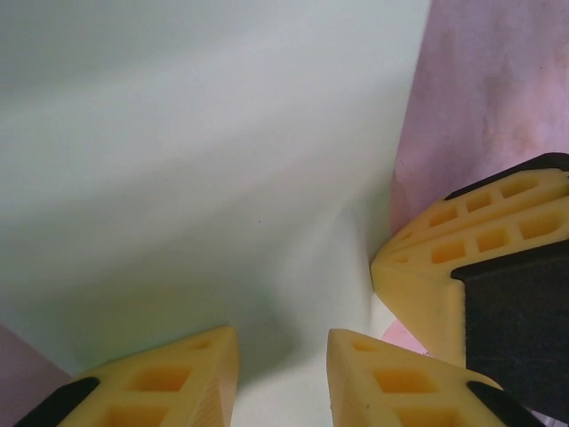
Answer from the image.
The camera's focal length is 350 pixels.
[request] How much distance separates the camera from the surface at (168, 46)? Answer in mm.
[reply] 81 mm
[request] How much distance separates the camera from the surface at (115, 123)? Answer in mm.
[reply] 76 mm
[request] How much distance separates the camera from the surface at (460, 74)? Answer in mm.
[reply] 151 mm
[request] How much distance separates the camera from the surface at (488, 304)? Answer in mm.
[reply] 80 mm
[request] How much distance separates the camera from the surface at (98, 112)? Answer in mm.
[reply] 74 mm
